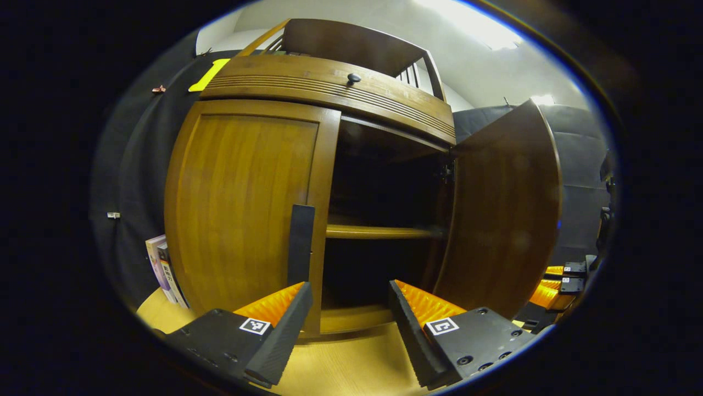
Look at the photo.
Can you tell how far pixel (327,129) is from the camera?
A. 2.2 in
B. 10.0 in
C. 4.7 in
B. 10.0 in

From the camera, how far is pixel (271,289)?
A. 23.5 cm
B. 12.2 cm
A. 23.5 cm

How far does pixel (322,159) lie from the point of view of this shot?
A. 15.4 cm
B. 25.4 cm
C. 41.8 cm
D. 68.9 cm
B. 25.4 cm

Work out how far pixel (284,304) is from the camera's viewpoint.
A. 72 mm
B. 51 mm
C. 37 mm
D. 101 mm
D. 101 mm

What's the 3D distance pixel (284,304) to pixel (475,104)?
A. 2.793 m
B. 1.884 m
A. 2.793 m

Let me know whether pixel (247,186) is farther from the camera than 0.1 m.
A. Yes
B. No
A. Yes

